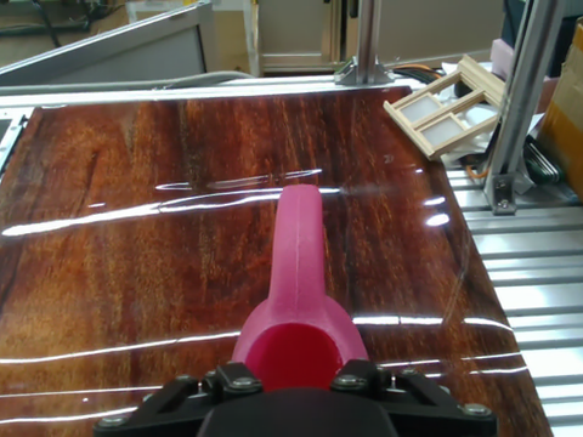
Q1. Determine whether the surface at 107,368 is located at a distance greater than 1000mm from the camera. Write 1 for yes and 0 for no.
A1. 0

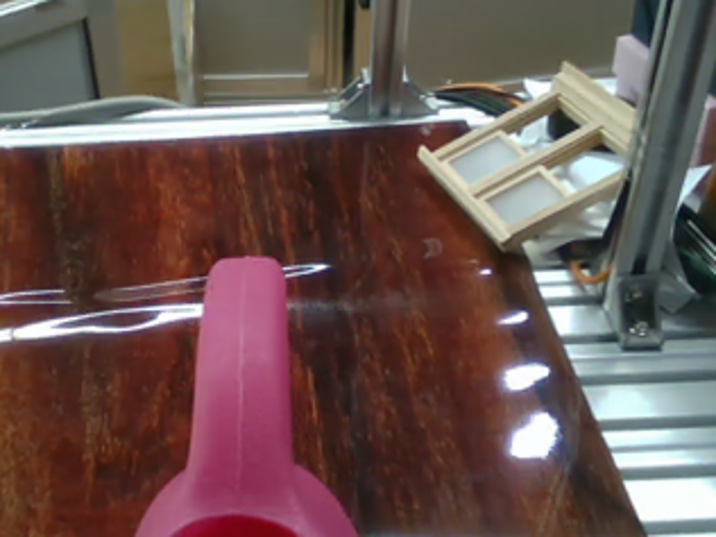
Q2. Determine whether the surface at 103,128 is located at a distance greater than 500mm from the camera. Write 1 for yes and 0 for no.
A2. 1

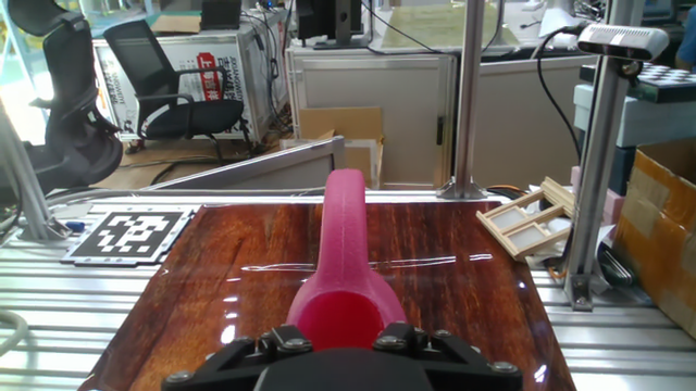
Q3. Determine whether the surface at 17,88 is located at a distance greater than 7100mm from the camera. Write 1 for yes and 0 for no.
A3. 0

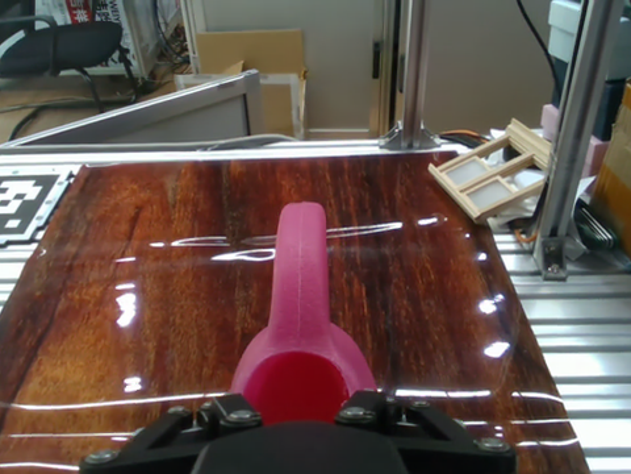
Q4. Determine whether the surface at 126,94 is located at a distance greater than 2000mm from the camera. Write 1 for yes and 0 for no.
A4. 1

